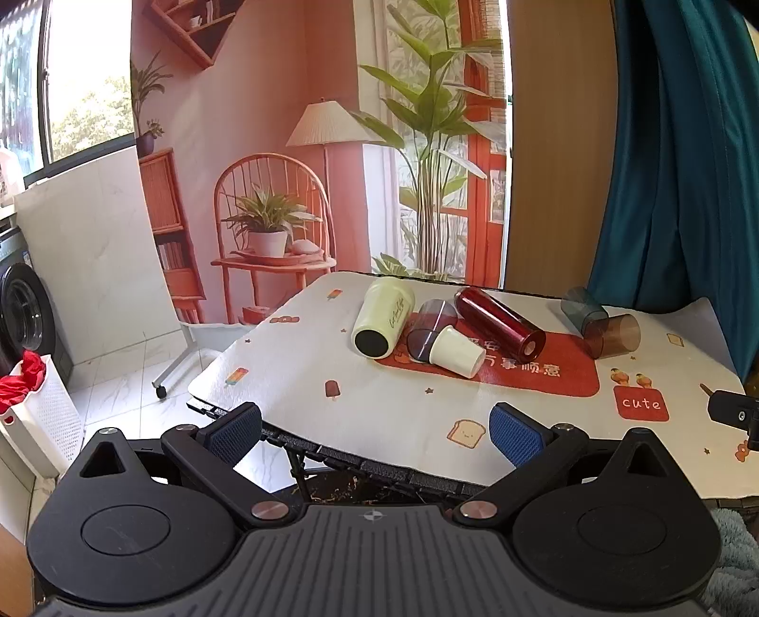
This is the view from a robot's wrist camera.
If you cut the photo vertically between the grey-blue cup @ column 581, row 306 and the white paper cup @ column 457, row 351, would the white paper cup @ column 457, row 351 be on the left-hand piece? Answer in JSON.
=> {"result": "yes"}
If you cut the picture in two and binned the half with the brown cup @ column 612, row 336, which half, left or right, did you bin? Answer in JSON.
=> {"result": "right"}
Would a gripper nudging the red cylinder cup @ column 501, row 323 straight to the image's closest side edge push it left or right? Answer in JSON.
=> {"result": "right"}
Using column numbers that increase to the right, is the column of the red cylinder cup @ column 501, row 323 the smaller number compared with the pale green tumbler? Answer in JSON.
=> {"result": "no"}
Switching this landscape shot to portrait by rotating it 90 degrees to the right, is the pale green tumbler above or below the brown cup @ column 612, row 336? Answer in JSON.
=> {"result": "above"}
